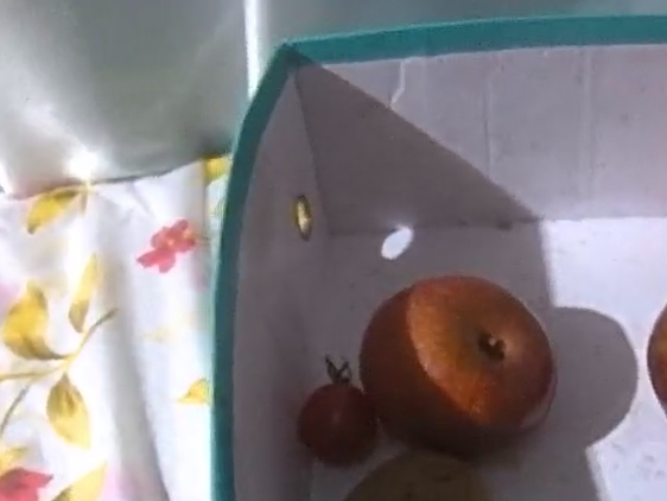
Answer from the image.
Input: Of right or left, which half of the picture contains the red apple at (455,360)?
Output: right
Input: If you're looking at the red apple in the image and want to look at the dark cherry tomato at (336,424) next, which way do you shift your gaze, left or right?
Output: left
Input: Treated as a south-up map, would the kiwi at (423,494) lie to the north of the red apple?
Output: yes
